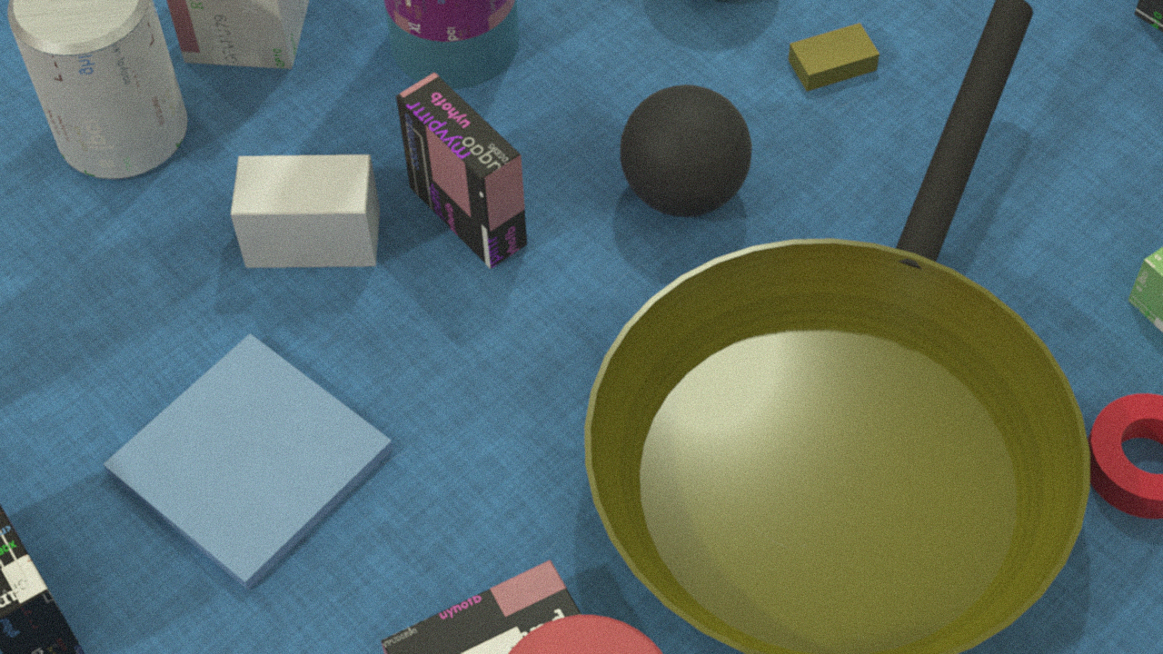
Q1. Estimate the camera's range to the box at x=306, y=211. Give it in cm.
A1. about 95.7 cm

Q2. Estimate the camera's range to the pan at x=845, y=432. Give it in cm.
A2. about 92.7 cm

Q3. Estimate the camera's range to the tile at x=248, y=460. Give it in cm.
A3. about 91.9 cm

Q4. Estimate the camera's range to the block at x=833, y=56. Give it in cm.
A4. about 105.6 cm

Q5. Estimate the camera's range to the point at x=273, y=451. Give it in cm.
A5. about 92.1 cm

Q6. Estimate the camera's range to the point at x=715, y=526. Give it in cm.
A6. about 89.9 cm

